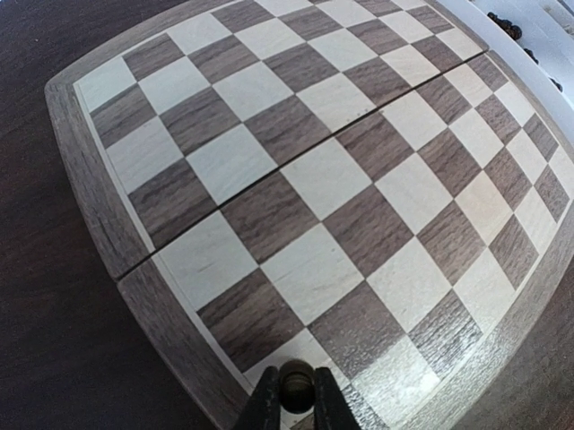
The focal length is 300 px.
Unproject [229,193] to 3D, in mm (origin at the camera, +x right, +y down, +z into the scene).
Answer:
(-27, -13, 122)

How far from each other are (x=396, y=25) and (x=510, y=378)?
23.8 centimetres

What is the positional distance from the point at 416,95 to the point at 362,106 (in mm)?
36

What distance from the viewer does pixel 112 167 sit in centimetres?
12.1

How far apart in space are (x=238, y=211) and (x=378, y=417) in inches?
4.08

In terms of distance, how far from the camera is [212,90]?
136 millimetres

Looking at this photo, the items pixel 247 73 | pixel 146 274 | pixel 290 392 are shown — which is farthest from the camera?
pixel 247 73

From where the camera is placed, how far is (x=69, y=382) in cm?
11.3

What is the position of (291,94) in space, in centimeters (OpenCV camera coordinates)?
(-0.2, -6.4, 13.9)

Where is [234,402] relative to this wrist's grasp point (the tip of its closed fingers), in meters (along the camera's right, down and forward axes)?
(-0.024, 0.016, 0.008)

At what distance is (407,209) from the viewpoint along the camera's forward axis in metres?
0.129

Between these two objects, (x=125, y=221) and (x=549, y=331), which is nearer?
(x=125, y=221)

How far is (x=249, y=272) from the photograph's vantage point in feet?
0.377

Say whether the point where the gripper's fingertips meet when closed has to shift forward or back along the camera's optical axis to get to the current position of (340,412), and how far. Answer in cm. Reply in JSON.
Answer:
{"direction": "back", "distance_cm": 2.8}

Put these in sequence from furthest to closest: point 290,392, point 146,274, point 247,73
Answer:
point 247,73, point 146,274, point 290,392

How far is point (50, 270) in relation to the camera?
128 mm

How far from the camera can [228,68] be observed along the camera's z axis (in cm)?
14.1

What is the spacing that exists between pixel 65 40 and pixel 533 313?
384 millimetres

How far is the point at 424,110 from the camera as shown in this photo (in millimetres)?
145

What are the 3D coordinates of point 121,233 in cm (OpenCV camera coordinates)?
(-7.3, 0.4, 11.3)

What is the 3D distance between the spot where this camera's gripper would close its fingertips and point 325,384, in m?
0.017

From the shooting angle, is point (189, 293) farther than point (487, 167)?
No

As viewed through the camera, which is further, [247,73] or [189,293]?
[247,73]

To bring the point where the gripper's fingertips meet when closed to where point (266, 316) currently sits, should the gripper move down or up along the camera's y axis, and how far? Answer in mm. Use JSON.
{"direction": "up", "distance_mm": 18}

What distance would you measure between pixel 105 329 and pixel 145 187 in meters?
0.075

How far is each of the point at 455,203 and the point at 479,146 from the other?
4.4 cm

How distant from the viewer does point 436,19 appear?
0.175 m
